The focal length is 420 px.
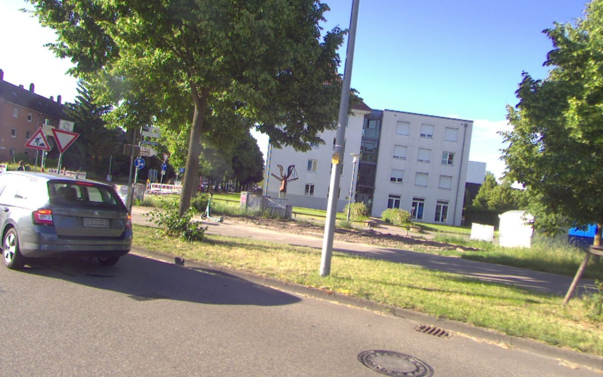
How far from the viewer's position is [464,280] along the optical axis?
977 cm

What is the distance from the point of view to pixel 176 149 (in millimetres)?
21484

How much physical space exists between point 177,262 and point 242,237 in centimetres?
493

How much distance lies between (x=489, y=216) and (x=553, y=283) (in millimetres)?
41254

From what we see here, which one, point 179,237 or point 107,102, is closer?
point 179,237

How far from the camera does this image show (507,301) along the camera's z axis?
770cm

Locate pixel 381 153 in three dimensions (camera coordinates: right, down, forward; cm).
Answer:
(925, -384, 4887)

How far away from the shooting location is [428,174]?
4905 cm

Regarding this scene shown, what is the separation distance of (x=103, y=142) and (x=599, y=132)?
71687mm

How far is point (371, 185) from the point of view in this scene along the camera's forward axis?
162ft

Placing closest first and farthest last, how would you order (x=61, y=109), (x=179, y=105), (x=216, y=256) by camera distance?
(x=216, y=256) < (x=179, y=105) < (x=61, y=109)

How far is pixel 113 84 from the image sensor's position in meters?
12.9

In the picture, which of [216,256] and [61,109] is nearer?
[216,256]

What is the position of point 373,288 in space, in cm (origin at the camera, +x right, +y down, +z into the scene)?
(130, 173, 748)

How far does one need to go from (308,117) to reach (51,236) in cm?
636

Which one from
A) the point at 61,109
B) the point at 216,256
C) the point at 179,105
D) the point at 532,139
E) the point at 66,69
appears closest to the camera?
the point at 216,256

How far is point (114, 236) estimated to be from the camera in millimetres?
6602

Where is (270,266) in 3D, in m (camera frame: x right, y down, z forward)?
(-0.64, 1.53, 8.48)

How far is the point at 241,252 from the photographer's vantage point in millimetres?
10215

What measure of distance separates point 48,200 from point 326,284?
14.8 ft

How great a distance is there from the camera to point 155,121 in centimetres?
1465

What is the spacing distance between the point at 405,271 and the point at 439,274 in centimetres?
83

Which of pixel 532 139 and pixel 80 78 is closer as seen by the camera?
pixel 80 78
